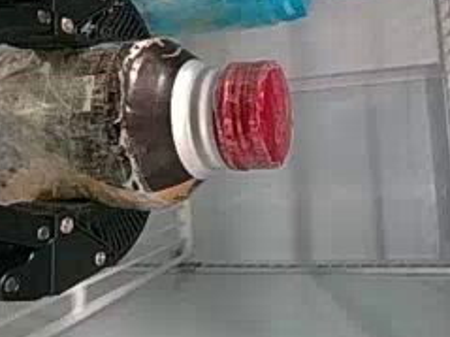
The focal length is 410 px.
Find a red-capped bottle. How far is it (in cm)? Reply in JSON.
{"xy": [108, 123], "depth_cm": 13.0}
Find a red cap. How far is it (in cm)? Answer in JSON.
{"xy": [253, 95], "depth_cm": 13.7}
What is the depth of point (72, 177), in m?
0.140
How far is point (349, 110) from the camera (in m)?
0.431
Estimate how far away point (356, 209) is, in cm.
42.4
